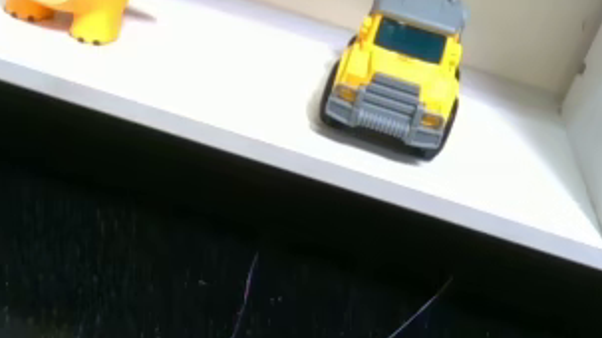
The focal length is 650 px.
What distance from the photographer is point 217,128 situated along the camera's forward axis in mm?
306

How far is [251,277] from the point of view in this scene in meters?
0.36

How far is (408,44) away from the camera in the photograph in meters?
0.30

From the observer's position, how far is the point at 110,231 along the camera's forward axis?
366 mm

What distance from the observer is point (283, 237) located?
1.307 ft

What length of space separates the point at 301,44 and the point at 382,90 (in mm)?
138

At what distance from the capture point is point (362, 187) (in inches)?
12.01

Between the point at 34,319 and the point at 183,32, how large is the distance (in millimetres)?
186

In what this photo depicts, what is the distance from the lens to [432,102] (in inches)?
11.57

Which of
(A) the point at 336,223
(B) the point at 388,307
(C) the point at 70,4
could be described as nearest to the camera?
(C) the point at 70,4

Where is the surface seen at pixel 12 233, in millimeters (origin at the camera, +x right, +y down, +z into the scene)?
(-154, 35, 346)

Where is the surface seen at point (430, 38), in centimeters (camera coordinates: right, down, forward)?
(5.9, -5.9, 30.1)

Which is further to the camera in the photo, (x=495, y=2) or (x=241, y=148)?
(x=495, y=2)

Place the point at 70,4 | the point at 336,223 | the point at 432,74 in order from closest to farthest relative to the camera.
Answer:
the point at 432,74 → the point at 70,4 → the point at 336,223

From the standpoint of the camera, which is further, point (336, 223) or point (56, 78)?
point (336, 223)

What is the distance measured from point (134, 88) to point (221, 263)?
0.11 metres

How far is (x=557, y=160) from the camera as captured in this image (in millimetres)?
364

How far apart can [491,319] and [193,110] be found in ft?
0.69

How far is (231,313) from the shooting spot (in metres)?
0.33

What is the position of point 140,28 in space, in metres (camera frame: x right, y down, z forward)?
(-0.092, -0.080, 0.384)

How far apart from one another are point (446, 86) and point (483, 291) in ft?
0.52

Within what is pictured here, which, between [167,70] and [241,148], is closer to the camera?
[241,148]

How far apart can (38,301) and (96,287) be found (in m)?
0.03
